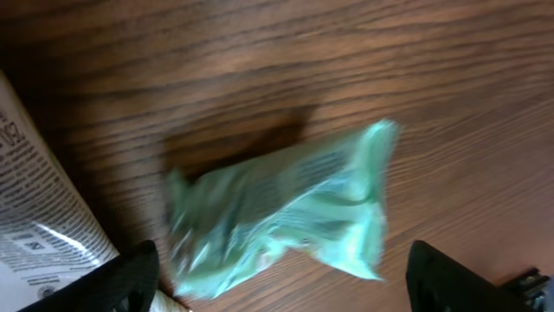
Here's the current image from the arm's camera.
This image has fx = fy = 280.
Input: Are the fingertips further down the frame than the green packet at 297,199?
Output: Yes.
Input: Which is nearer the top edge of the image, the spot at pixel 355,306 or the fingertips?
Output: The fingertips are closer to the top edge than the spot at pixel 355,306.
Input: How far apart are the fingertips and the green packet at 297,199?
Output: I'd put it at 2.8 cm.
